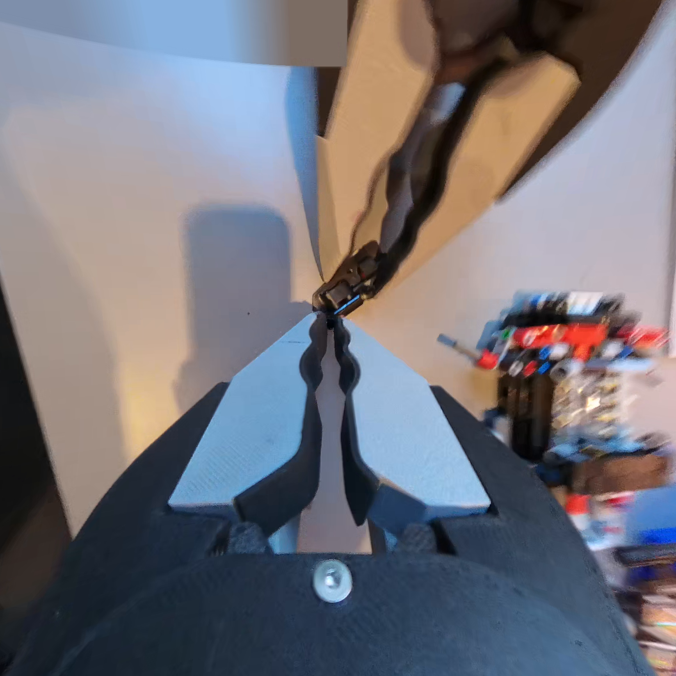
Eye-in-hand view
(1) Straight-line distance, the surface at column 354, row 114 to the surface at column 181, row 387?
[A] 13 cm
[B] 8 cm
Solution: [A] 13 cm
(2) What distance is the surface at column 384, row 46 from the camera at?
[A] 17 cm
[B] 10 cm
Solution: [B] 10 cm
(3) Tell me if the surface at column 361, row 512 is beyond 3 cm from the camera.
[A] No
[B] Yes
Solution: [B] Yes
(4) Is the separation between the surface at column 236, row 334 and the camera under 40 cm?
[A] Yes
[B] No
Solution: [A] Yes
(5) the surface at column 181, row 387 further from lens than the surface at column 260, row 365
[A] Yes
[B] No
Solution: [A] Yes
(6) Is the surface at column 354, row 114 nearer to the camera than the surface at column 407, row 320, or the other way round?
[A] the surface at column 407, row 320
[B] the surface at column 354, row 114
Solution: [B] the surface at column 354, row 114
